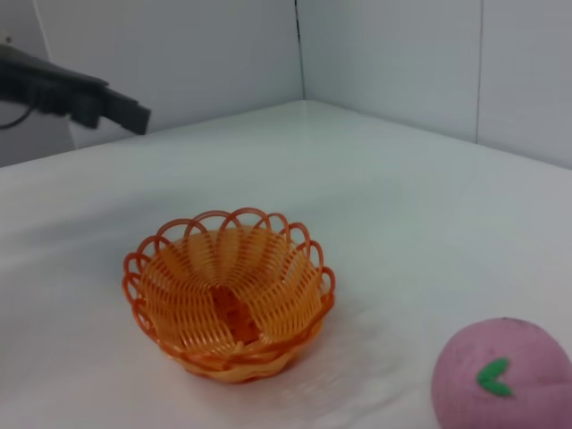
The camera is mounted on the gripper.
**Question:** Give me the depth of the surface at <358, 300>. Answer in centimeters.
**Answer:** Estimated at 38.7 centimeters.

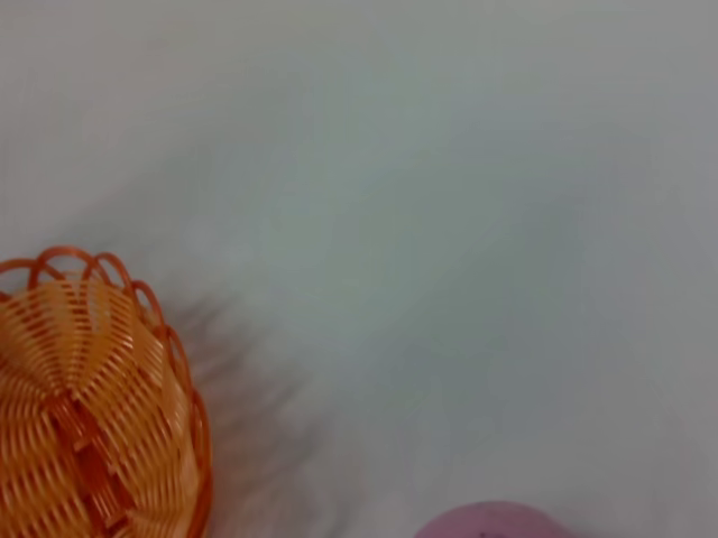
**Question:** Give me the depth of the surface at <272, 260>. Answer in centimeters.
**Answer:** Estimated at 34.2 centimeters.

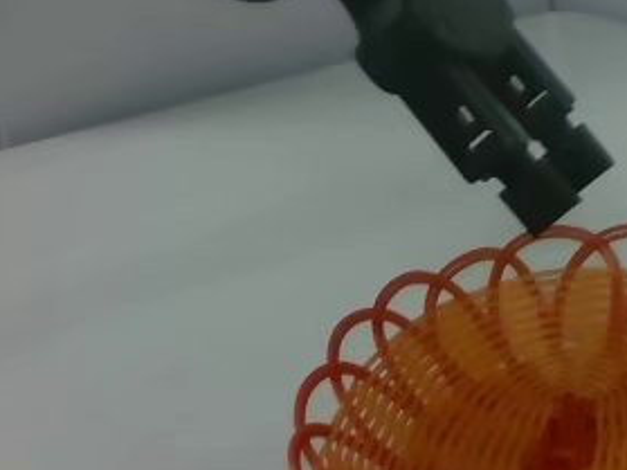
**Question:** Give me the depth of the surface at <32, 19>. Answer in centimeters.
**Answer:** Estimated at 92.0 centimeters.

